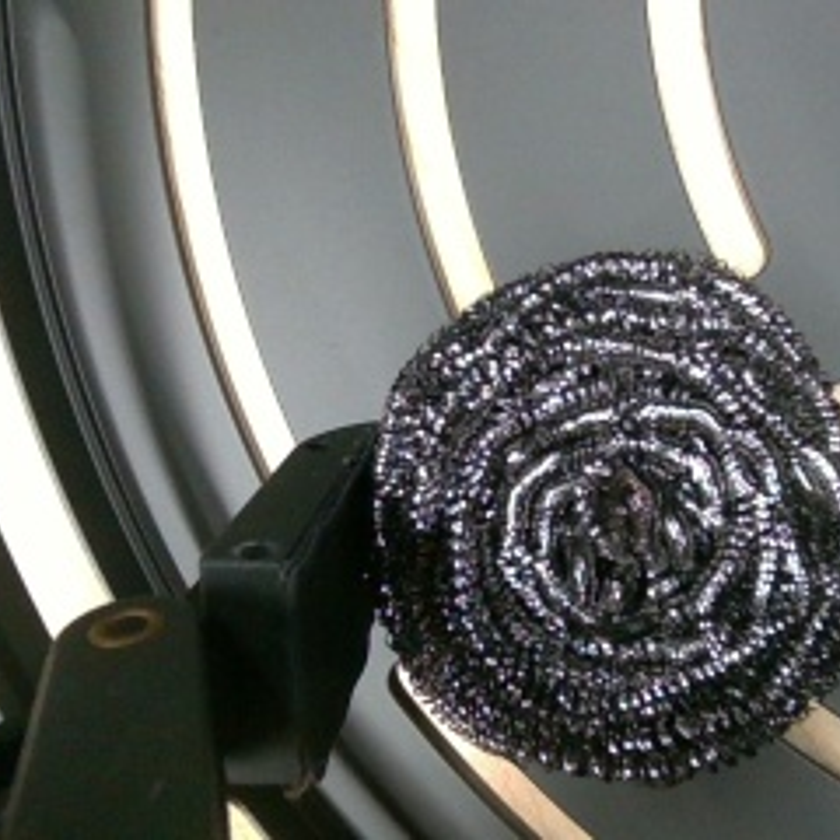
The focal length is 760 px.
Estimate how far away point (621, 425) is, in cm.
6.8
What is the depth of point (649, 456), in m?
0.07
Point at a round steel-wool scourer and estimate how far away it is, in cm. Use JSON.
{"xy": [624, 481], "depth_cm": 6.7}
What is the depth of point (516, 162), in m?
0.12
